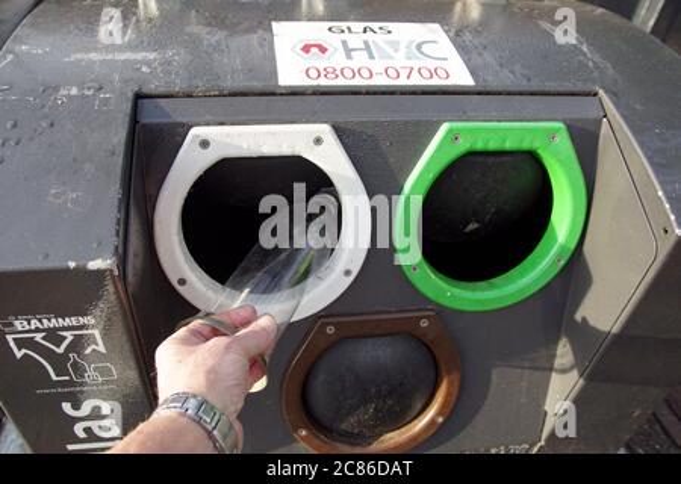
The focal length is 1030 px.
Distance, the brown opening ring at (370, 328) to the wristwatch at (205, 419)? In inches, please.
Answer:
12.6in
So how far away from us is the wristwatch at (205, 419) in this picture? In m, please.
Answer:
0.955m
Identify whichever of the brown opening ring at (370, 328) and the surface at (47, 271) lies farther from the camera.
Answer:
The brown opening ring at (370, 328)
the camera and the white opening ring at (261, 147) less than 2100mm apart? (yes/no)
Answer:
Yes
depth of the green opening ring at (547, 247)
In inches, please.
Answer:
47.5in
